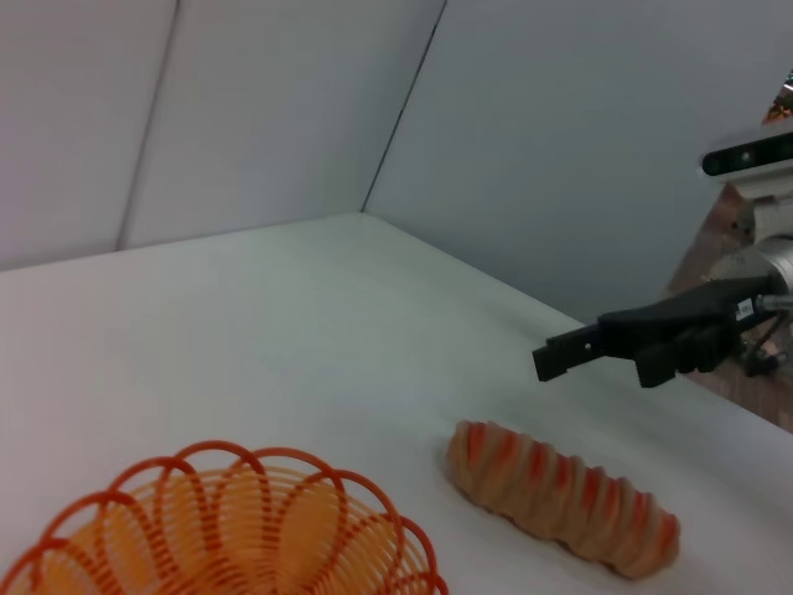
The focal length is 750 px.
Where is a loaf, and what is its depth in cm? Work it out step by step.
Position in the image: (560, 496)
Opposite edges: (447, 449), (678, 552)
Span in the image = √((678 - 447)² + (552 - 449)²) = 253 px
True span ≈ 13.5 cm
Distance = focal length × true span / span in the image = 750 × 13.5 / 253 = 40.0 cm
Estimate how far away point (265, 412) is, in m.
0.435
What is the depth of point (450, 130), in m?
0.836
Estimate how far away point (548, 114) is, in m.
0.794
